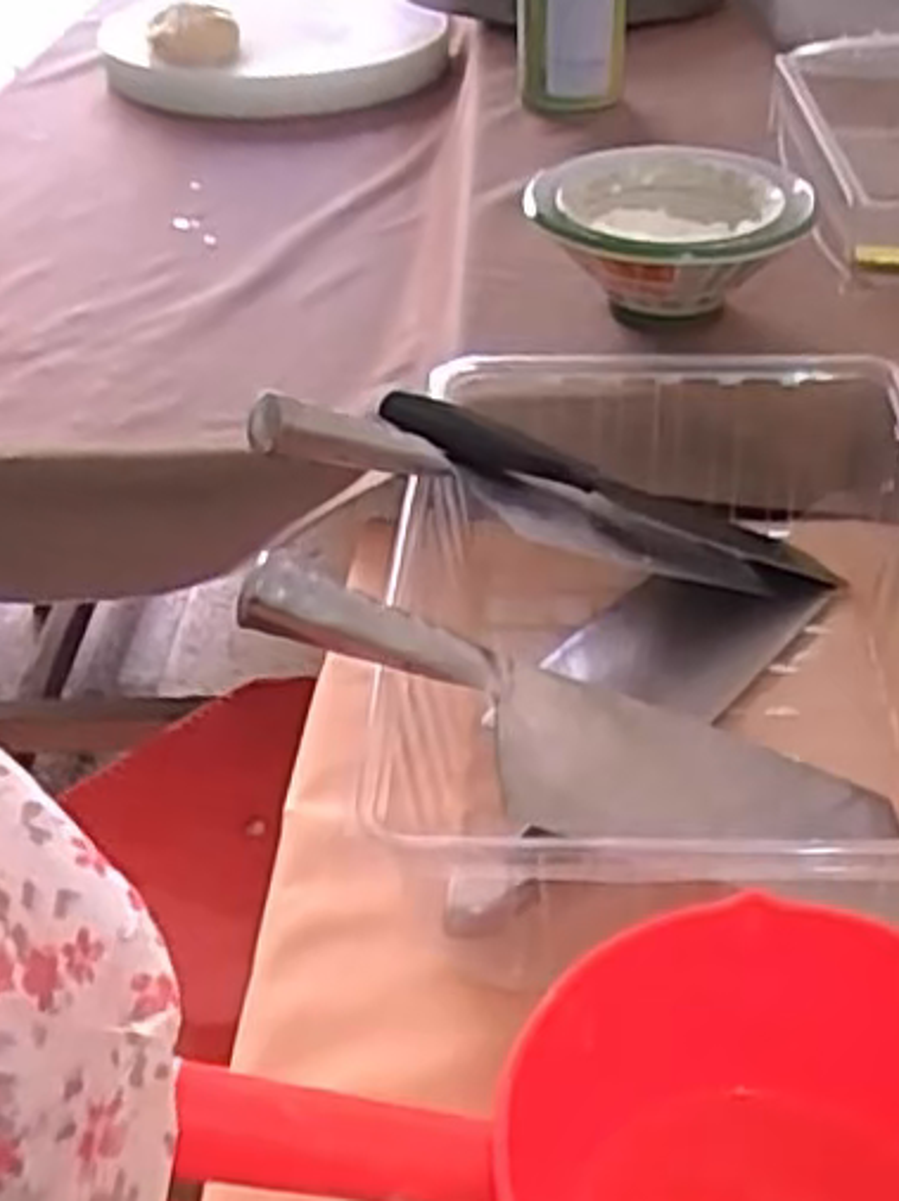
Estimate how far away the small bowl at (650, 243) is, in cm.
91.2
